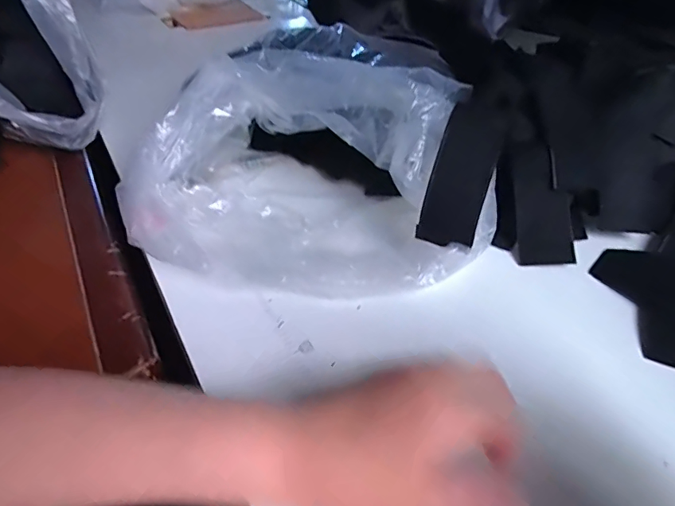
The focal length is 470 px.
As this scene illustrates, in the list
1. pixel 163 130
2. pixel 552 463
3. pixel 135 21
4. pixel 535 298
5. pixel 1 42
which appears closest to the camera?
pixel 552 463

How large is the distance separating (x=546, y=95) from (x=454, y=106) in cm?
18.2

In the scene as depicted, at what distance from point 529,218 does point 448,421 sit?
0.954 ft

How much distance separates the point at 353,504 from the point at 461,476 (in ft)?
0.187

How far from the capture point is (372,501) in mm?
236

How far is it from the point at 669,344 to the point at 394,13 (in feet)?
2.424

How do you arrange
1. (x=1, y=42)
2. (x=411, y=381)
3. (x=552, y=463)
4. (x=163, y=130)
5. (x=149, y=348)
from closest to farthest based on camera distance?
(x=411, y=381), (x=552, y=463), (x=149, y=348), (x=163, y=130), (x=1, y=42)

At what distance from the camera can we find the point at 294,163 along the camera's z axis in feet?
1.906

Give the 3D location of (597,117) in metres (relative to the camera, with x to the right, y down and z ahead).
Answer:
(0.272, -0.142, 0.488)

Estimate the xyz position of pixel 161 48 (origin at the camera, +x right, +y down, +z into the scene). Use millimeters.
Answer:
(-379, -442, 1005)

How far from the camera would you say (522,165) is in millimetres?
486

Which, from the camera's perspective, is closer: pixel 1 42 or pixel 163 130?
pixel 163 130

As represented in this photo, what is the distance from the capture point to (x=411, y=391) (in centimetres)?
25.4

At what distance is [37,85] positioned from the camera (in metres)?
0.597

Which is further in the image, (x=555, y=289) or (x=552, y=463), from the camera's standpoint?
(x=555, y=289)

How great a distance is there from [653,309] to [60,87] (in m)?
0.731

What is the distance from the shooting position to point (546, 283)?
0.438 metres

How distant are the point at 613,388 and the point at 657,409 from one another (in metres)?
0.030

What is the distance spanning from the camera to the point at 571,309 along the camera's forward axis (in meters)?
0.418

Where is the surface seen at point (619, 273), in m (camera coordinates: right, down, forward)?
(0.266, 0.019, 0.439)

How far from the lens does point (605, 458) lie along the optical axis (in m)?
0.315

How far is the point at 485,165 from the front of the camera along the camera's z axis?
0.392m

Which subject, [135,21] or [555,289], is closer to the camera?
[555,289]
